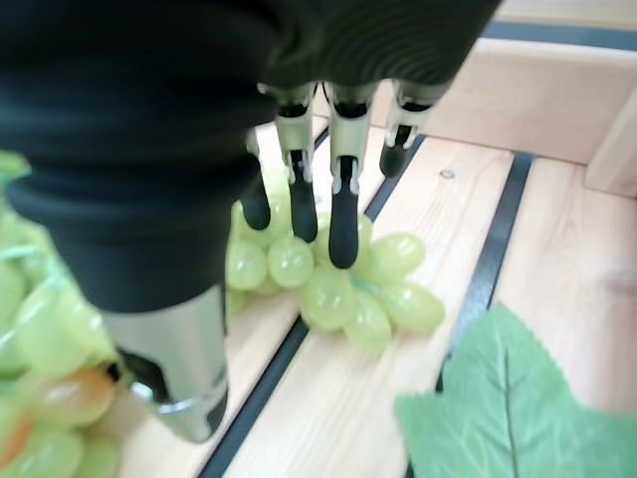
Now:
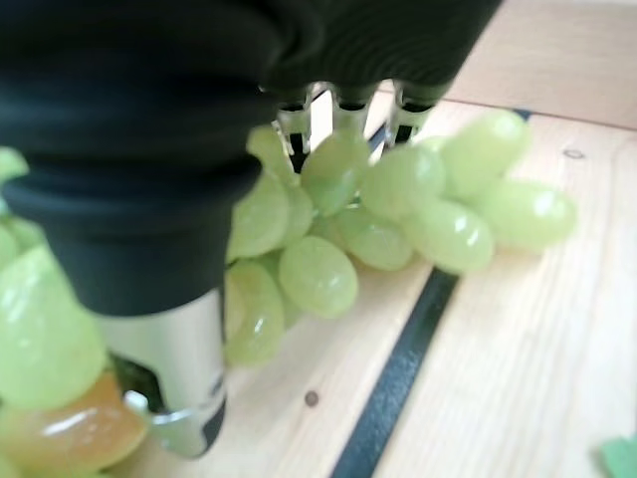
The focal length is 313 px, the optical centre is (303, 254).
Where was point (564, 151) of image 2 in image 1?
[440, 172]
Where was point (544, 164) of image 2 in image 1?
[422, 184]
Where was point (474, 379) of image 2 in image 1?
[329, 358]
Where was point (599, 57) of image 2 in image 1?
[466, 91]
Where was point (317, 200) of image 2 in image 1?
hidden
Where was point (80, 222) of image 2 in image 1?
on the gripper
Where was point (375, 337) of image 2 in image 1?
[267, 331]
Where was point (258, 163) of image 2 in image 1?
on the gripper
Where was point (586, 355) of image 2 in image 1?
[409, 337]
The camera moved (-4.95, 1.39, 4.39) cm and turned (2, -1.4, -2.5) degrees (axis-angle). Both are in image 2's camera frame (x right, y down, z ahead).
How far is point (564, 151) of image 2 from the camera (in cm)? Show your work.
In image 1: (440, 172)
Lens distortion: small
Without the rotation = (440, 172) rotated by (-2, 1.4, 2.5) degrees = (451, 189)
Parallax in x = 451 - 564 = -113 px
Pixels from centre = 451 - 303 = 148 px
Depth = (focal length × move right - pixels from centre × move ahead) / parallax = (313 × (-4.95) - 148 × 4.39) / (-113) = (-1549.35 - 649.72) / (-113) = -2199.07 / (-113) = 19.5 cm
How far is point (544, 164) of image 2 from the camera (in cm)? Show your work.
In image 1: (422, 184)
Lens distortion: small
Without the rotation = (422, 184) rotated by (-2, 1.4, 2.5) degrees = (433, 200)
Parallax in x = 433 - 544 = -111 px
Pixels from centre = 433 - 303 = 130 px
Depth = (focal length × move right - pixels from centre × move ahead) / parallax = (313 × (-4.95) - 130 × 4.39) / (-111) = (-1549.35 - 570.7) / (-111) = -2120.05 / (-111) = 19.1 cm
